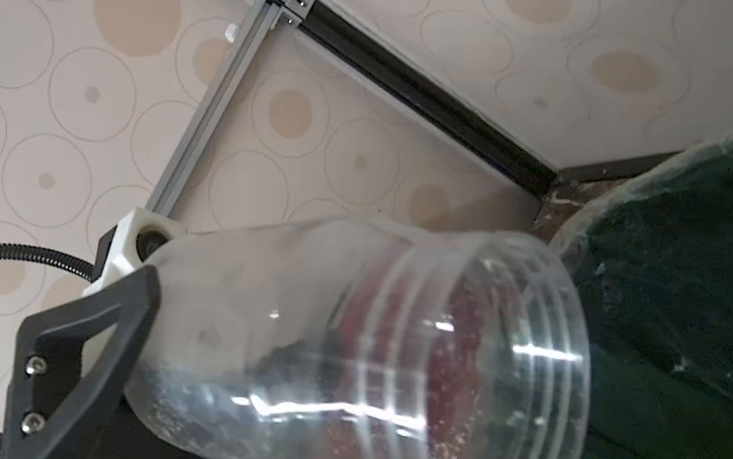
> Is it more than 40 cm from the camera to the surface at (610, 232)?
no
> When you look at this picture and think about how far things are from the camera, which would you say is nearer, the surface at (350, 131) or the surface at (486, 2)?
the surface at (486, 2)
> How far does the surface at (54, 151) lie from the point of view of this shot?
62.9 cm
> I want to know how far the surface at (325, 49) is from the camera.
76.9 cm
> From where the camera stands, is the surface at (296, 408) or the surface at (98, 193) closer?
the surface at (296, 408)
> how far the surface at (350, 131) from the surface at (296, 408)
67.4 cm
